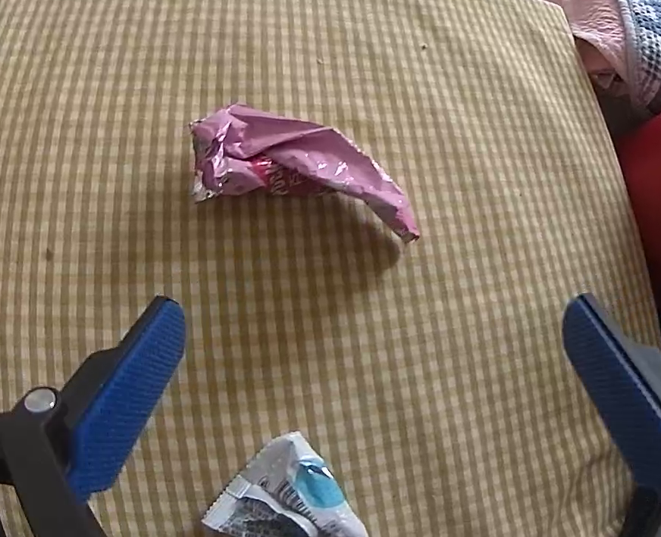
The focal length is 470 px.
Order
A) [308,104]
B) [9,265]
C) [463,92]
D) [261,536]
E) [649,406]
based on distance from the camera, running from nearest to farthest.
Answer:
[649,406] < [261,536] < [9,265] < [308,104] < [463,92]

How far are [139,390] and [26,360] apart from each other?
7.06 inches

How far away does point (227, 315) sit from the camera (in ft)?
0.837

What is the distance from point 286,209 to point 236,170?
0.046m

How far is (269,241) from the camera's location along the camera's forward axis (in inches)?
10.68

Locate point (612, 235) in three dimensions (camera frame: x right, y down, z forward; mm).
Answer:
(232, -18, 335)

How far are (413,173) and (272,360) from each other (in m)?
0.154

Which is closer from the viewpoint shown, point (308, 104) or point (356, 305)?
point (356, 305)

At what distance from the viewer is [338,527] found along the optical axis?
0.199 m

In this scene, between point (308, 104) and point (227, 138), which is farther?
point (308, 104)

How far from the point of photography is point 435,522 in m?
0.252

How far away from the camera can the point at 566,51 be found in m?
0.382

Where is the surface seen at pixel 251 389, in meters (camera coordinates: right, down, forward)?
(-0.044, 0.068, 0.249)

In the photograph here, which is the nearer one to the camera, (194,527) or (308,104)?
(194,527)

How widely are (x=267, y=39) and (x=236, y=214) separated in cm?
13.5

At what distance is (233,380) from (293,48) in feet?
0.747

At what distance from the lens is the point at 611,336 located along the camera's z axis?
3.47 inches

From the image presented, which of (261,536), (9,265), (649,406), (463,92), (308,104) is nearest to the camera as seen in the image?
(649,406)

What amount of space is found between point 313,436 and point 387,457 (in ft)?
0.148

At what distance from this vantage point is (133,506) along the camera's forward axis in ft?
0.708

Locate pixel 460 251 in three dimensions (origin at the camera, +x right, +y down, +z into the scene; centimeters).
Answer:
(8.5, -1.0, 30.0)

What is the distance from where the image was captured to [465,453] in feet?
0.869

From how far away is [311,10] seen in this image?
32.1cm
